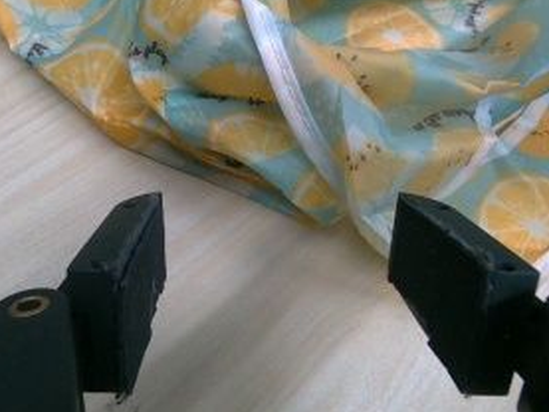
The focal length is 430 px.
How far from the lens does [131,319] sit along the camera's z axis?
73mm

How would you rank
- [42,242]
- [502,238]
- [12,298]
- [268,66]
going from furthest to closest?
[502,238] → [42,242] → [268,66] → [12,298]

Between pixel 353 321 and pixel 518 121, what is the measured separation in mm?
125

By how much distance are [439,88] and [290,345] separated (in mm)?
98

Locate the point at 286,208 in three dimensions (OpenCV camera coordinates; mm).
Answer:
(4, 1, 169)

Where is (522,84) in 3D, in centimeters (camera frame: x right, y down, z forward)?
(7.9, -3.9, 14.4)

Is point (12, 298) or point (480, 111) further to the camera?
point (480, 111)

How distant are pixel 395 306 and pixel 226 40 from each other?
0.368ft

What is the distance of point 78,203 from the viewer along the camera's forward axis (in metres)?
0.154

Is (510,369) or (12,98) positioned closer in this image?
(510,369)

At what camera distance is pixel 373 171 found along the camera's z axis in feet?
0.414

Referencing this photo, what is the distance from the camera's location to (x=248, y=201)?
0.170 metres

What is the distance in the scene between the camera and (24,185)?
152 millimetres

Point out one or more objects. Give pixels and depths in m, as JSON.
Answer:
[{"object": "orange-slice cloth", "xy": [375, 70], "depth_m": 0.136}]

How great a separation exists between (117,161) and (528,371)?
0.473 feet

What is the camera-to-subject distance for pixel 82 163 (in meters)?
0.161

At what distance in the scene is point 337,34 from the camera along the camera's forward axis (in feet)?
0.700

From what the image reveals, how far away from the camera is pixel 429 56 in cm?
14.5
